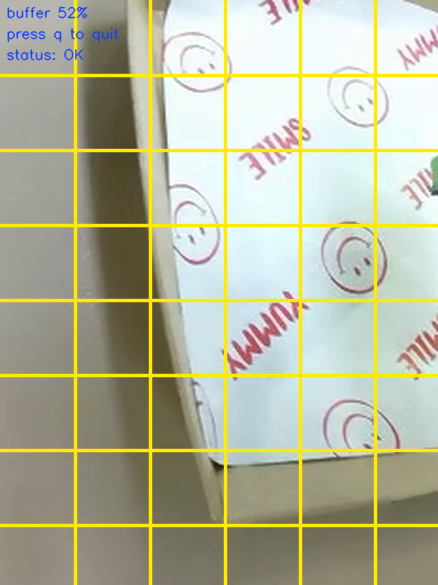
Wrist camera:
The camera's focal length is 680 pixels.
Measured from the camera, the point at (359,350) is 6.0 inches away.
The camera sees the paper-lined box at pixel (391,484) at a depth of 5.0 inches.
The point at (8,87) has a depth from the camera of 5.8 inches.
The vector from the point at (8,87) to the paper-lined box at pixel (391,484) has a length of 4.7 inches.
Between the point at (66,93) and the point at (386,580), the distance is 5.3 inches.
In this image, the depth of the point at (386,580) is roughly 5.7 inches.
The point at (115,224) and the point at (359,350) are 2.4 inches apart.
